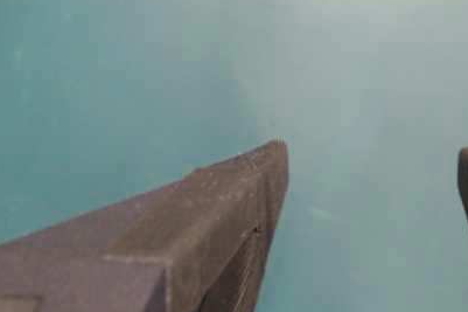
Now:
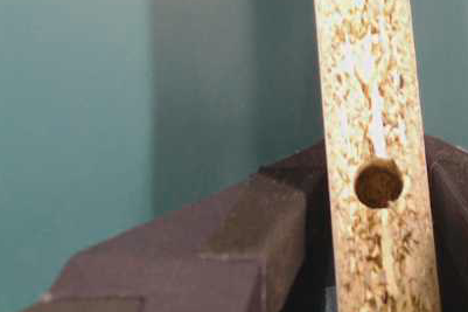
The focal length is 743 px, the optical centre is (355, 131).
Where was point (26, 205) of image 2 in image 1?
[420, 233]
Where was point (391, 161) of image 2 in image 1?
out of view
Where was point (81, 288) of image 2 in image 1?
on the gripper
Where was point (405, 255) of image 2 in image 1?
out of view
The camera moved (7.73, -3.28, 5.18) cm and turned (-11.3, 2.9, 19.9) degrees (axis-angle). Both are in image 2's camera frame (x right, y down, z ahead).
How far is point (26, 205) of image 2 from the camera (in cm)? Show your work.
Match in image 1: (420, 233)
Lens distortion: small
Corrected for the turn = (420, 233) rotated by (11.3, -2.9, -19.9) degrees = (388, 67)
Disparity in x = 388 − 26 = 362 px
Pixels from centre = 388 − 355 = 33 px
Depth = (focal length × move right − pixels from centre × move ahead) / disparity = (743 × 7.73 − 33 × 5.18) / 362 = (5743.39 − 170.94) / 362 = 5572.45 / 362 = 15.4 cm
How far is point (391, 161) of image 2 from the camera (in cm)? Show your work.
Match in image 1: out of view, so can't triangulate
Depth ≈ 12.3 cm
